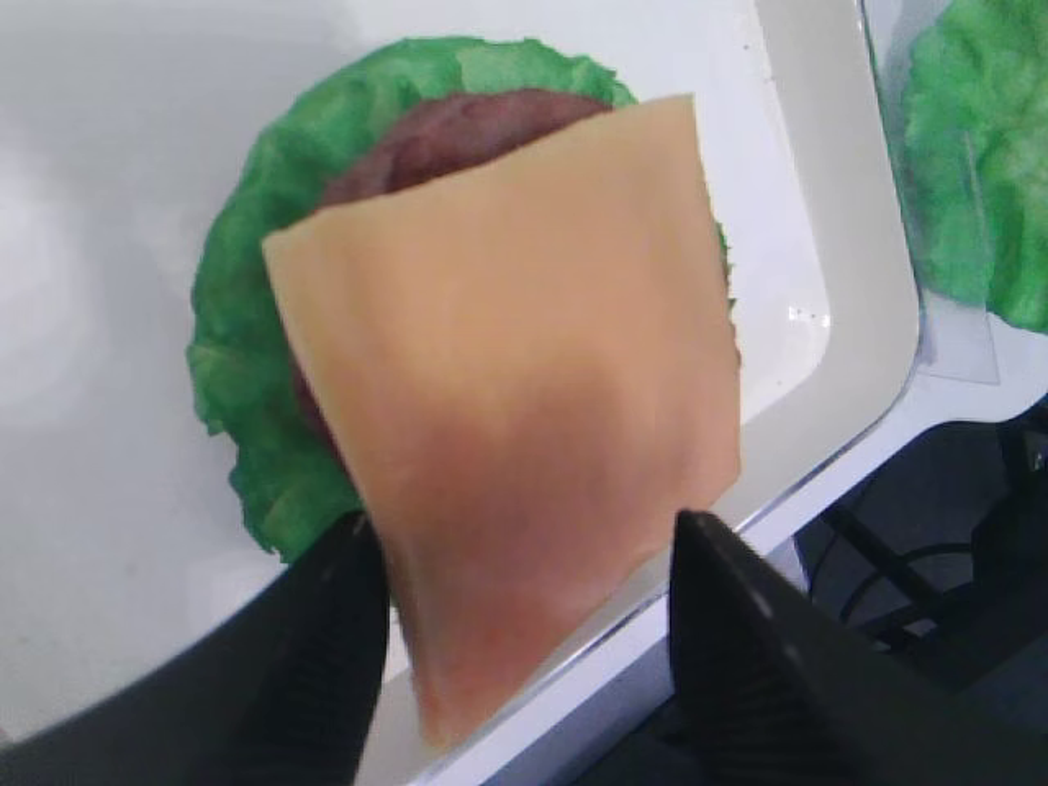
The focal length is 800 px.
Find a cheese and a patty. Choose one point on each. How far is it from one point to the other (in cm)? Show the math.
Cheese: pixel (511, 336), depth ≈ 11.8 cm
Patty: pixel (449, 135), depth ≈ 13.2 cm
Offset across the image ≈ 3.5 cm
Depth offset = 13.2 - 11.8 = 1.4 cm
Straight-line distance = √(offset across the image² + depth offset²) = √(3.5² + 1.4²) = 3.8 cm
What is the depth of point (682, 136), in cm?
14.0
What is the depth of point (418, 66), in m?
0.148
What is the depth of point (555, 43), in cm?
18.7
